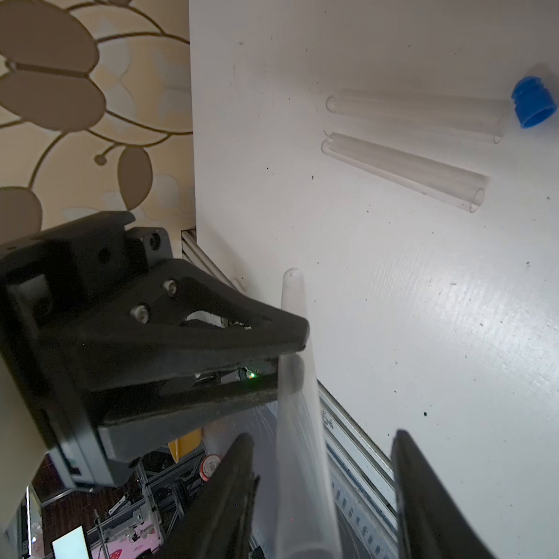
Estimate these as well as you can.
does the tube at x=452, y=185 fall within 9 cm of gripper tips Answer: no
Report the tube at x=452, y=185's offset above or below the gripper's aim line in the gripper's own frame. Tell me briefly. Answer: The gripper should go 4.4 cm up.
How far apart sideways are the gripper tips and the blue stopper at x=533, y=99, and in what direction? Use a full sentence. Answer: The lateral offset of the blue stopper at x=533, y=99 from the gripper fingertips is 10.9 cm right.
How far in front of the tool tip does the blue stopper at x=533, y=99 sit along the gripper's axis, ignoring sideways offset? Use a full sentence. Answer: In the gripper's forward direction, the gap from the tips to the blue stopper at x=533, y=99 measures 11.7 cm.
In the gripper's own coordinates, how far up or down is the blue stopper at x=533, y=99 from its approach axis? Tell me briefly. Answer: Shift 9.1 cm up.
